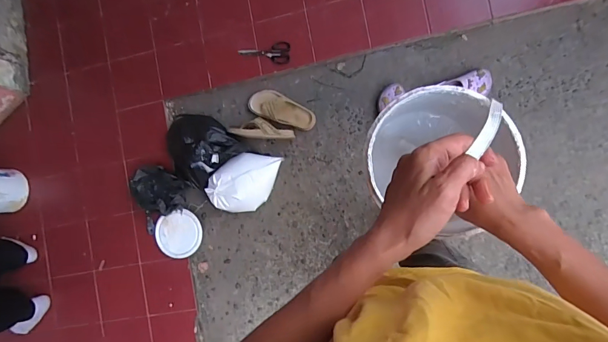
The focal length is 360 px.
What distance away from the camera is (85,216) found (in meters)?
1.441

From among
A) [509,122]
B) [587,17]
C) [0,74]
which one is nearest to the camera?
[509,122]

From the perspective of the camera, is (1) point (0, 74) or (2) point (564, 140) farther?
(1) point (0, 74)

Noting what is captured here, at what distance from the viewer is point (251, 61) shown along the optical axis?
136.6 centimetres

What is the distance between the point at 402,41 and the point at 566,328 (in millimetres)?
1217

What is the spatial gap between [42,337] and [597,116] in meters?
2.276

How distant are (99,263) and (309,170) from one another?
3.058 feet

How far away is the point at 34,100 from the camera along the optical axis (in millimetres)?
1511

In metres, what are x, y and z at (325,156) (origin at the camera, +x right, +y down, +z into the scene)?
(0.080, -0.055, 1.343)

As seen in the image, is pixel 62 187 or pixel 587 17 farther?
pixel 62 187

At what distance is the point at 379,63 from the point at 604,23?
0.744 metres

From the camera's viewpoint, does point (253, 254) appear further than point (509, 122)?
Yes

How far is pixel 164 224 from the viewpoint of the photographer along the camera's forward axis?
137.7 cm

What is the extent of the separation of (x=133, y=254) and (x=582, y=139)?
5.511 ft

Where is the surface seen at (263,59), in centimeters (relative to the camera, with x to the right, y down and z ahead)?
(-15.4, -42.0, 135.9)

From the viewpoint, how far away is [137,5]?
144.3 centimetres

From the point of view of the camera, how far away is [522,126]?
1262 millimetres

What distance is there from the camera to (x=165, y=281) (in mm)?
1417

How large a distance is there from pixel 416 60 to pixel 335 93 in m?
0.310

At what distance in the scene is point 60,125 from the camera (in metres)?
1.461

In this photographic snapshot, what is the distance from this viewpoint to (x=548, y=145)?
4.006 ft

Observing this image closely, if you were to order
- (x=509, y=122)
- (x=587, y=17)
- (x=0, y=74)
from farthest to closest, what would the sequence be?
(x=0, y=74), (x=587, y=17), (x=509, y=122)

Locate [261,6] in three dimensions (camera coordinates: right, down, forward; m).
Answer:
(-0.162, -0.625, 1.375)
